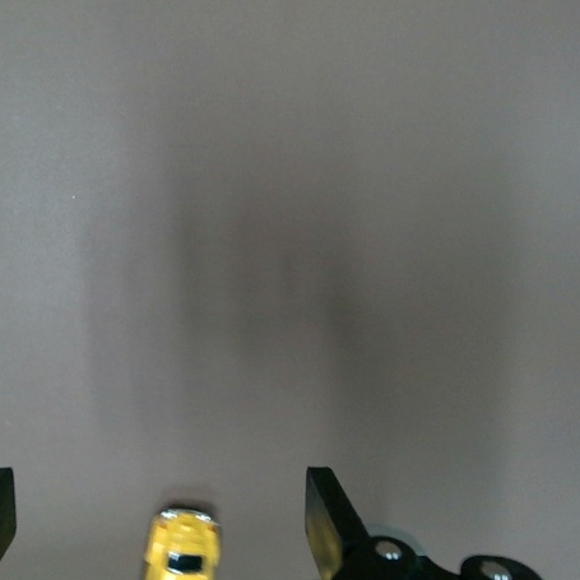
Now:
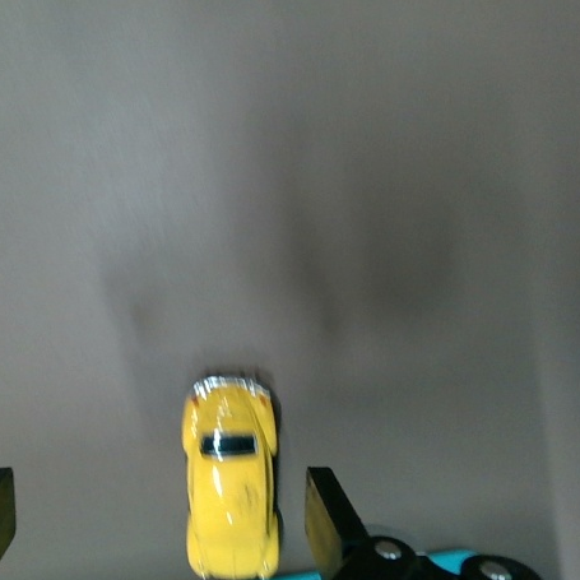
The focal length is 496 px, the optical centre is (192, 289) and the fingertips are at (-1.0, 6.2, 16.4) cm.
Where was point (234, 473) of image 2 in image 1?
out of view
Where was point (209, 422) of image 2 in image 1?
[170, 541]
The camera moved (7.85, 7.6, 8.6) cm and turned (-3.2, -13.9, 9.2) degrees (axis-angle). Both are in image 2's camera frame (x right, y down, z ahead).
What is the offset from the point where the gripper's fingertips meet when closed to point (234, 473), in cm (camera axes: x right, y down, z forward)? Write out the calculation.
Same point in image 1: out of view, so can't triangulate
Estimated depth ≈ 22.1 cm
Right of the camera = (x - centre x) × depth / focal length = (234 - 192) × 22.1 / 496 = 1.9 cm
Down from the camera = (y - centre y) × depth / focal length = (473 - 289) × 22.1 / 496 = 8.2 cm
Offset = (right, down, depth) - fingertips = (1.9, 8.2, 22.1) - (-1.0, 6.2, 16.4) = (2.9, 2.0, 5.7) cm
Is that point where the fingertips would close? no
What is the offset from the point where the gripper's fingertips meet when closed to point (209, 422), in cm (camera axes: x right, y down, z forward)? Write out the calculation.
Same point in image 1: (170, 541)
Lens distortion: small
Corrected for the turn = (170, 541) rotated by (3.2, 13.9, -9.2) degrees = (329, 504)
Shift in x = 329 - 209 = 120 px
Pixels from centre = 329 - 192 = 137 px
Depth = (focal length × move right - pixels from centre × move ahead) / shift = (496 × 7.85 - 137 × 8.6) / 120 = (3893.6 - 1178.2) / 120 = 2715.4 / 120 = 22.6 cm
Right of the camera = (x - centre x) × depth / focal length = (209 - 192) × 22.6 / 496 = 0.8 cm
Down from the camera = (y - centre y) × depth / focal length = (422 - 289) × 22.6 / 496 = 6.1 cm
Offset = (right, down, depth) - fingertips = (0.8, 6.1, 22.6) - (-1.0, 6.2, 16.4) = (1.8, -0.1, 6.2) cm
Is that point where the fingertips would close? no
